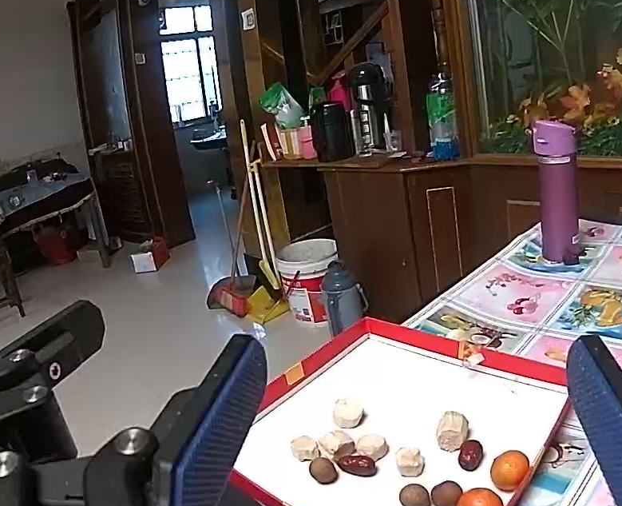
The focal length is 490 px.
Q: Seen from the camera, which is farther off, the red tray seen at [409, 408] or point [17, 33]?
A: point [17, 33]
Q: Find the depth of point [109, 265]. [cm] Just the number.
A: 365.0
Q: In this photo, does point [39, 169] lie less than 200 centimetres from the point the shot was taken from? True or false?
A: False.
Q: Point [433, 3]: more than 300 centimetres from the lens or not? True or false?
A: False.
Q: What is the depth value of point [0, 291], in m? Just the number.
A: 3.302
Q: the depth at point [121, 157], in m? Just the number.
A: 3.959
